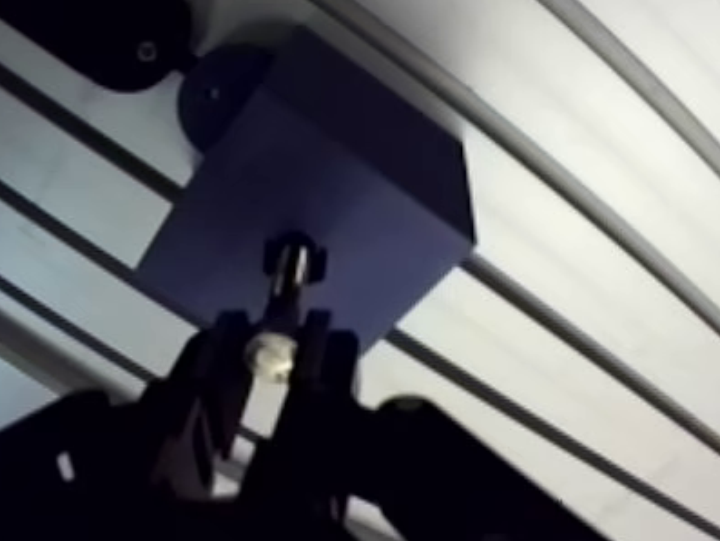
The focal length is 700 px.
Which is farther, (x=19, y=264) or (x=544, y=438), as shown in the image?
(x=544, y=438)

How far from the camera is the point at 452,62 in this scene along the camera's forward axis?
0.234 metres

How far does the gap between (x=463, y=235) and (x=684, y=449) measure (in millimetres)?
229

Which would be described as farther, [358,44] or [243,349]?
[358,44]

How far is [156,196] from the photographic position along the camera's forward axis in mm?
273

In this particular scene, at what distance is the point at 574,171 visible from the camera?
25.3 cm

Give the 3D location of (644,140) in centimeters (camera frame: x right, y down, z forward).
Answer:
(10.7, -4.9, 24.3)

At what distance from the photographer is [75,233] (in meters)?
0.291

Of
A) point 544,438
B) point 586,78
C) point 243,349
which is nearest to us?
point 243,349

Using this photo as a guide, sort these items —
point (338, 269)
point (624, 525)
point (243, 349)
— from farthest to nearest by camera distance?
point (624, 525) → point (338, 269) → point (243, 349)

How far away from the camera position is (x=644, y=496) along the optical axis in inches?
14.18

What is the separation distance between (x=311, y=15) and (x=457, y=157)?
7.1 cm

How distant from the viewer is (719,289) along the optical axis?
0.277 m

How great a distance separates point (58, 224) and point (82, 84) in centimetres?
7.2

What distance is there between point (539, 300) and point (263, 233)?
0.478 ft

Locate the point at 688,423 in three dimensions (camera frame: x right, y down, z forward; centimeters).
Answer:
(17.3, 8.2, 33.3)

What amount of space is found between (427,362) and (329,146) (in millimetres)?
157

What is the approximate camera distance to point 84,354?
12.91 inches

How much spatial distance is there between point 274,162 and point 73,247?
0.496ft

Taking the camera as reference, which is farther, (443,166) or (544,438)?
(544,438)

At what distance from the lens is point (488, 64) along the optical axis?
0.764 feet

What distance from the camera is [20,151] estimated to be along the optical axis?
10.41 inches

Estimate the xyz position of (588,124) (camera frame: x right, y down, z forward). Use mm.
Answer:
(84, -54, 242)
